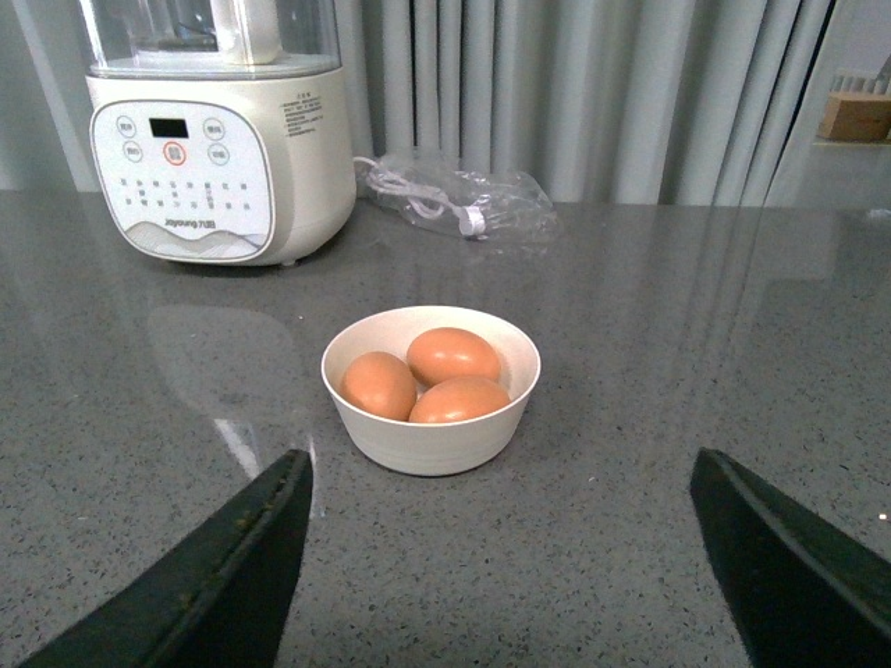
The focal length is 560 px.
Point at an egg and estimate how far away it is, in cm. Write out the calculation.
Position in the image: (465, 397)
Edge pixels: (411, 411), (503, 388)
Size in pixels = √((503 − 411)² + (411 − 388)²) = 95 px
Physical size ≈ 4.9 cm
Distance from the camera = focal length × physical size ÷ size in pixels = 560 × 4.9 ÷ 95 = 28.9 cm
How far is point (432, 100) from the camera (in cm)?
65.6
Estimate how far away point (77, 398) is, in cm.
34.7
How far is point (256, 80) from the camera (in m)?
0.424
